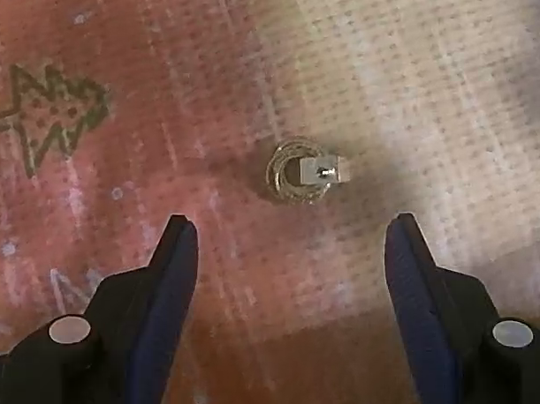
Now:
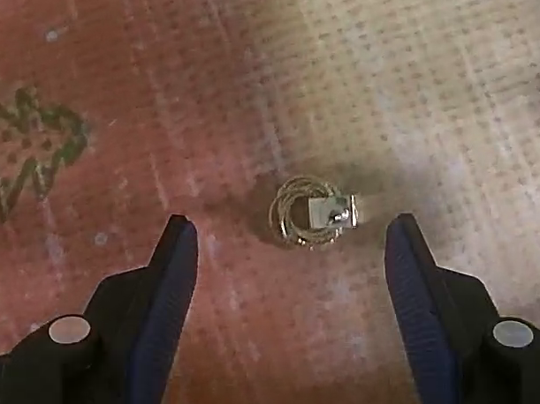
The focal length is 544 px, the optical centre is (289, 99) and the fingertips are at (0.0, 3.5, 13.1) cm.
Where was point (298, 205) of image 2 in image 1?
[291, 165]
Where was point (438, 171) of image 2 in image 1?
[415, 138]
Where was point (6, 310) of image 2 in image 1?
[29, 255]
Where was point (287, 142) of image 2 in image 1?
[283, 112]
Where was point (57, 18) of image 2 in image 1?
[84, 4]
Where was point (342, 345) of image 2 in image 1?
[329, 291]
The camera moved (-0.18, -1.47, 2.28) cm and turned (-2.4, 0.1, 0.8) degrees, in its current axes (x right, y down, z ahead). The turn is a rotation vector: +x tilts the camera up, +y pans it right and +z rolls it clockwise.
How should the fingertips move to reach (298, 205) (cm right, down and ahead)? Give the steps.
Match in image 1: (291, 165)
Lens distortion: small
Corrected for the turn = (291, 165) rotated by (2.4, -0.1, -0.8) degrees = (291, 142)
Parallax in y = 142 − 205 = -63 px
Pixels from centre = 142 − 99 = 43 px
Depth = (focal length × move down − pixels from centre × move ahead) ÷ parallax = (544 × (-1.47) − 43 × 2.28) ÷ (-63) = (-799.68 − 98.04) ÷ (-63) = -897.72 ÷ (-63) = 14.2 cm
Right of the camera = (x − centre x) × depth ÷ focal length = (298 − 289) × 14.2 ÷ 544 = 0.2 cm
Down from the camera = (y − centre y) × depth ÷ focal length = (205 − 99) × 14.2 ÷ 544 = 2.8 cm
From the fingertips = (right, down, depth) − fingertips = (0.2, 2.8, 14.2) − (0.0, 3.5, 13.1) = (0.2, -0.7, 1.1) cm
Between the fingers? maybe
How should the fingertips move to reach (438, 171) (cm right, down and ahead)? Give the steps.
Match in image 1: (415, 138)
Lens distortion: small
Corrected for the turn = (415, 138) rotated by (2.4, -0.1, -0.8) degrees = (414, 113)
Parallax in y = 113 − 171 = -58 px
Pixels from centre = 113 − 99 = 14 px
Depth = (focal length × move down − pixels from centre × move ahead) ÷ parallax = (544 × (-1.47) − 14 × 2.28) ÷ (-58) = (-799.68 − 31.92) ÷ (-58) = -831.6 ÷ (-58) = 14.3 cm
Right of the camera = (x − centre x) × depth ÷ focal length = (438 − 289) × 14.3 ÷ 544 = 3.9 cm
Down from the camera = (y − centre y) × depth ÷ focal length = (171 − 99) × 14.3 ÷ 544 = 1.9 cm
From the fingertips = (right, down, depth) − fingertips = (3.9, 1.9, 14.3) − (0.0, 3.5, 13.1) = (3.9, -1.6, 1.2) cm
Between the fingers? no
